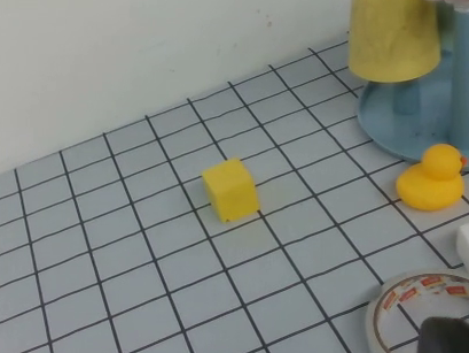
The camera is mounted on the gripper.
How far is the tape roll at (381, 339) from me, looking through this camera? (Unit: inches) 17.5 in from the camera.
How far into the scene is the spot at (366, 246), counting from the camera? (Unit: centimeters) I'd estimate 53.1 cm.
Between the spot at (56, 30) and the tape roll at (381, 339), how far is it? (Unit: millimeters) Somewhere around 399 mm.
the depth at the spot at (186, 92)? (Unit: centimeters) Estimated at 73.4 cm.
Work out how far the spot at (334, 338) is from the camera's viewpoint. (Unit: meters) 0.474 m or so.
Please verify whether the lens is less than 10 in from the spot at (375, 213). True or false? False
